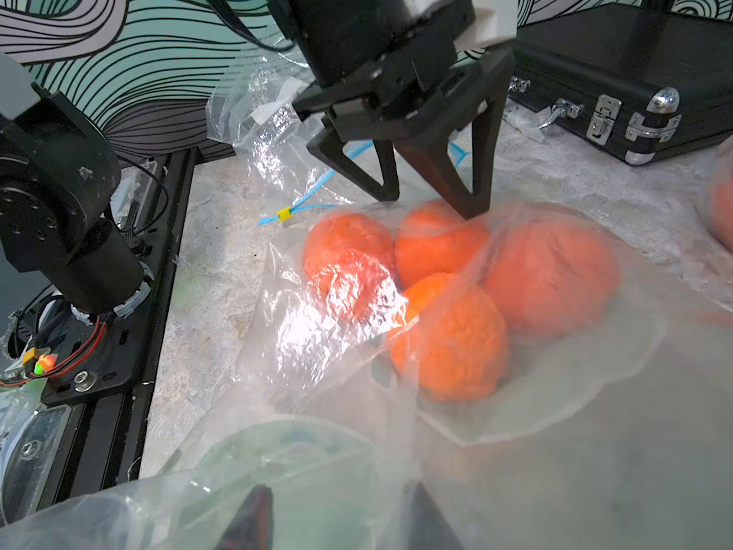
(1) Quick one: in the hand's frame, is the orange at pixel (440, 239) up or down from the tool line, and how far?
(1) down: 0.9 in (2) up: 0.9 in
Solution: (2)
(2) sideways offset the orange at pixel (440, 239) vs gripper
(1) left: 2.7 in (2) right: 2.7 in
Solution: (2)
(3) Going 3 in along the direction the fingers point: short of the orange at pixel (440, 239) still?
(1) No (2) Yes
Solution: (2)
